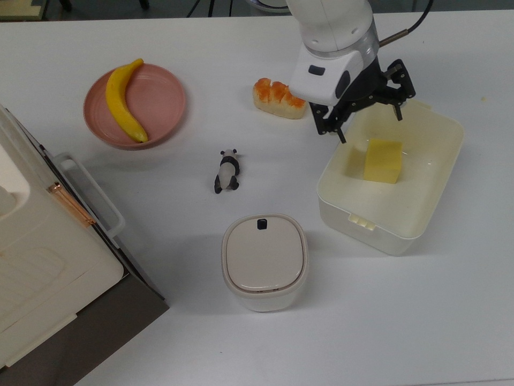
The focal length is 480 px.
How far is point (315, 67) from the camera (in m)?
0.560
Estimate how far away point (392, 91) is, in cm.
70.4
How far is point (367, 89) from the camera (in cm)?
62.0
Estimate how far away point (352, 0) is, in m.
0.496
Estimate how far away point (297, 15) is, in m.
0.514
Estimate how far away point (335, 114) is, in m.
0.699
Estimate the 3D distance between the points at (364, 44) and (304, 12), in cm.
8.7
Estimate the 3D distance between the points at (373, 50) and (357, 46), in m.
0.034
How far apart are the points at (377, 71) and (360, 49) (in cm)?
7.2
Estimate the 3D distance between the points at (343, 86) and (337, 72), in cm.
1.9
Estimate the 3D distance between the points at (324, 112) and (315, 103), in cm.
1.8
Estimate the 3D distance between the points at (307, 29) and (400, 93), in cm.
21.3
